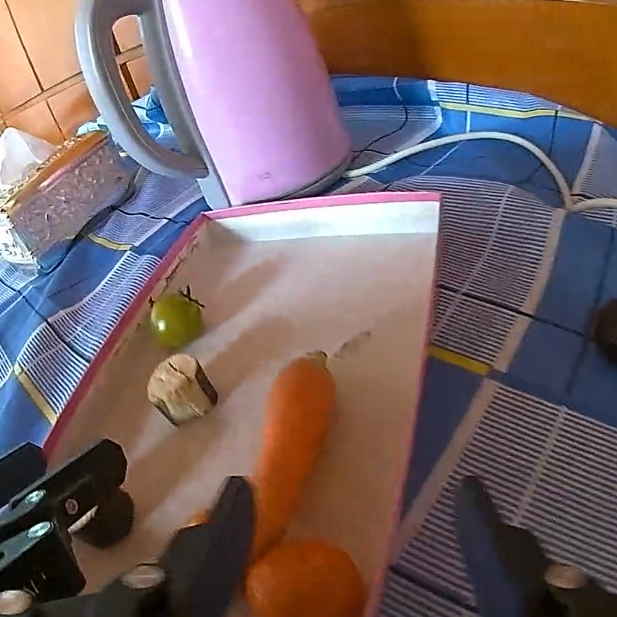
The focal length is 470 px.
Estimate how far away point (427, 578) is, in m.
0.169
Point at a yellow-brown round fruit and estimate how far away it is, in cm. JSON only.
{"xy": [306, 589], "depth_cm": 14.1}
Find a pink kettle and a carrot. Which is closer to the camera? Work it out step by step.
Pink kettle: at (238, 66), depth ≈ 29.0 cm
Carrot: at (301, 397), depth ≈ 20.4 cm
Depths: 20.4 < 29.0
Answer: carrot
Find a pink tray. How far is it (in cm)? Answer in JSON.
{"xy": [335, 277], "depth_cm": 29.8}
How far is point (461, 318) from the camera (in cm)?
25.9
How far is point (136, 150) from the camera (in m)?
0.297
